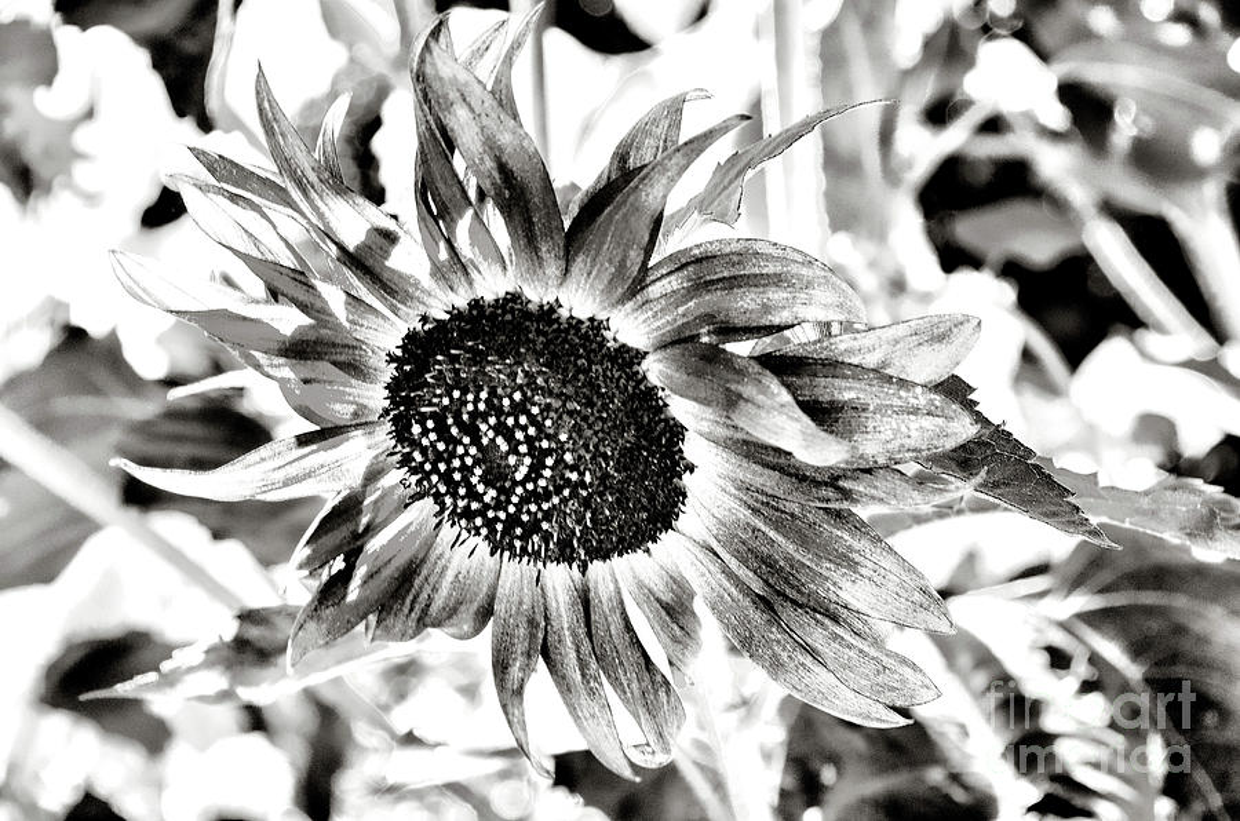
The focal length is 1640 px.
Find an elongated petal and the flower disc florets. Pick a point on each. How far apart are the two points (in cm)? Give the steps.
Elongated petal: at (812, 477), depth: about 26.0 cm
Flower disc florets: at (536, 433), depth: about 28.7 cm
Difference across the image: about 4.5 cm
Depth difference = 28.7 - 26.0 = 2.7 cm
Straight-line distance = sqrt(difference across the image^2 + depth difference^2) = sqrt(4.5^2 + 2.7^2) = 5.2 cm
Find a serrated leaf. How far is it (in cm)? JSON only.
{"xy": [248, 663], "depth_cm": 29.3}
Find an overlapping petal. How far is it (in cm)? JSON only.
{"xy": [281, 466], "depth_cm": 28.1}
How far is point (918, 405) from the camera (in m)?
0.234
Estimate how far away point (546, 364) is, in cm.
28.6
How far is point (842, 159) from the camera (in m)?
0.414
